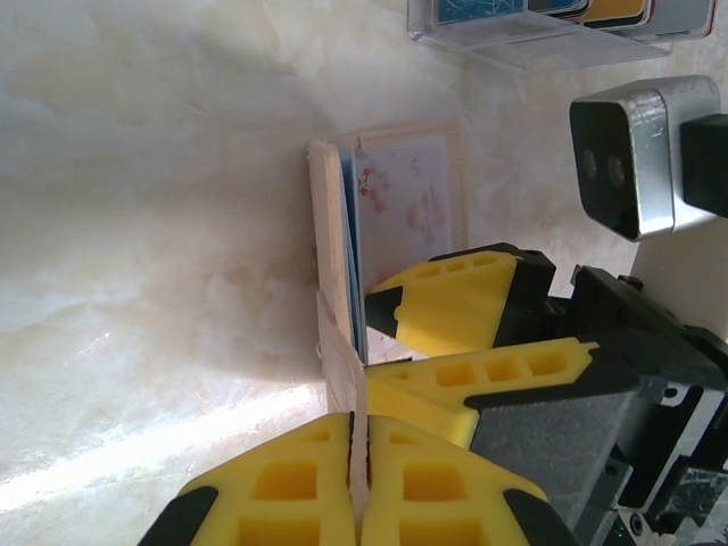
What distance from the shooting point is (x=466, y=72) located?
0.721 ft

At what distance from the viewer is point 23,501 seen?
13.1 centimetres

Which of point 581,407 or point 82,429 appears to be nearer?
point 581,407

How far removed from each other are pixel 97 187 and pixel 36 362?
0.05 metres

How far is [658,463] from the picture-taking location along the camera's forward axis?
11.4cm

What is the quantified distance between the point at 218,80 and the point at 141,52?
2.4 centimetres

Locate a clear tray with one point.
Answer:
[535, 34]

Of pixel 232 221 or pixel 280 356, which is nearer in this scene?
pixel 232 221

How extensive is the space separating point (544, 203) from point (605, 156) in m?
0.16

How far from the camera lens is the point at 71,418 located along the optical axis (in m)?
0.14

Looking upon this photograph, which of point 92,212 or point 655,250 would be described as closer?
point 92,212

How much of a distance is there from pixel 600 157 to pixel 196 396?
0.15 meters

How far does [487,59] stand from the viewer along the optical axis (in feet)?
0.75

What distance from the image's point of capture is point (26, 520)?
132 millimetres

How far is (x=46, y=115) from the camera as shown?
0.12 metres

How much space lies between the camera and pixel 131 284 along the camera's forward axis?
0.14 m

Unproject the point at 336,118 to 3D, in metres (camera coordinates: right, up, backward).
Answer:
(-0.008, 0.063, -0.177)

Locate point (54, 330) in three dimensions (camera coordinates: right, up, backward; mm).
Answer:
(-88, -16, -129)
